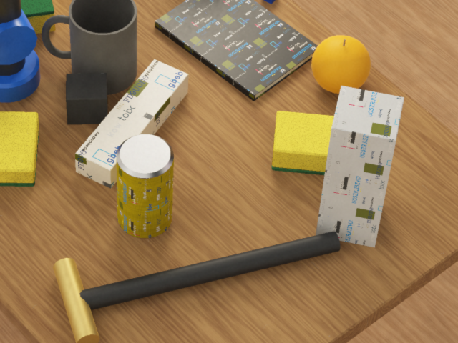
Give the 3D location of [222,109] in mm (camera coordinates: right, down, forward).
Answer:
(-8, -79, 1954)

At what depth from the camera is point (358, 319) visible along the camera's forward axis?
5.764ft

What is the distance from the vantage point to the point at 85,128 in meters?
1.92

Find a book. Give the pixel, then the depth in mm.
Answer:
[238,42], 2016 mm

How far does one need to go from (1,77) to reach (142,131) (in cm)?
19.9

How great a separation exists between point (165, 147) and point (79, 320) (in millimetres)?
221

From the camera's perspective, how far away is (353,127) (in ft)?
5.51

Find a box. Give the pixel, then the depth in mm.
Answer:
(132, 120), 1887 mm

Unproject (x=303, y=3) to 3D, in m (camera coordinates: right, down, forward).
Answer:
(0.148, -0.332, 3.011)

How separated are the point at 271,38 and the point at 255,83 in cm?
8.7

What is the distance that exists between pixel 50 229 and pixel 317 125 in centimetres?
35.4

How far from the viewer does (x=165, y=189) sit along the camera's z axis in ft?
5.76

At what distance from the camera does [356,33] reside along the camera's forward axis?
9.728ft

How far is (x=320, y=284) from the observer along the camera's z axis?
1786mm

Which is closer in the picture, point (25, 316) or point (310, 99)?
point (25, 316)

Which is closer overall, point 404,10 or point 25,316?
point 25,316

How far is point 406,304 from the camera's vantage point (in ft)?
8.41

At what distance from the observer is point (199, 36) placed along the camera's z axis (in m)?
2.02
